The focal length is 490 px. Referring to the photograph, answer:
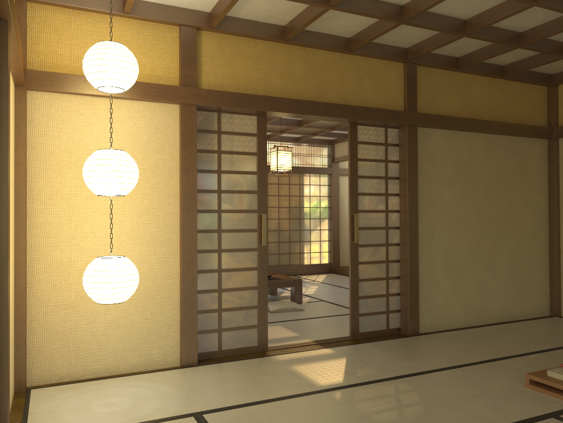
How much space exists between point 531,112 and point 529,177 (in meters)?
0.82

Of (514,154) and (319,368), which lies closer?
(319,368)

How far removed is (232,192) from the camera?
4.51 meters

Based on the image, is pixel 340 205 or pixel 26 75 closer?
pixel 26 75

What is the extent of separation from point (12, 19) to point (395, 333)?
4434 mm

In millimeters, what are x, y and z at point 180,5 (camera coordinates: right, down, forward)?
(-848, -1726, 4098)

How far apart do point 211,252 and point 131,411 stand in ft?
5.25

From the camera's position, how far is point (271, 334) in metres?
5.21

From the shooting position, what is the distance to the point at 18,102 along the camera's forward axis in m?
3.57

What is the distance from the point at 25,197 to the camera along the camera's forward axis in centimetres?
358

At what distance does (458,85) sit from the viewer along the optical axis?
18.2ft

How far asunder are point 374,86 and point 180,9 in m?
2.08

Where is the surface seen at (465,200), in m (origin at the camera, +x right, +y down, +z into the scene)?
(2.11, -0.13, 5.58)

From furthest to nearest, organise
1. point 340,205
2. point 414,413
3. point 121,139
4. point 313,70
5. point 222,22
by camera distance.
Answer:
point 340,205
point 313,70
point 222,22
point 121,139
point 414,413

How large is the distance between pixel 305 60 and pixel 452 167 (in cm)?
210

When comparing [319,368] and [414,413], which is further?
[319,368]

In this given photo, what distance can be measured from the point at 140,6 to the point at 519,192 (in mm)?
4746

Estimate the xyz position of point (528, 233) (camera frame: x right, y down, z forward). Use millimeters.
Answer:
(3042, 268, 6015)

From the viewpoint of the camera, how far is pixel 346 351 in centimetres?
453

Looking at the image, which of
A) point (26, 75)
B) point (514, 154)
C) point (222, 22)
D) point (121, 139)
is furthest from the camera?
point (514, 154)

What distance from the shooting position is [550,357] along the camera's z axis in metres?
4.30

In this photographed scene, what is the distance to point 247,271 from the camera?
456 centimetres

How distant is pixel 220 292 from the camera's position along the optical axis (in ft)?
14.6
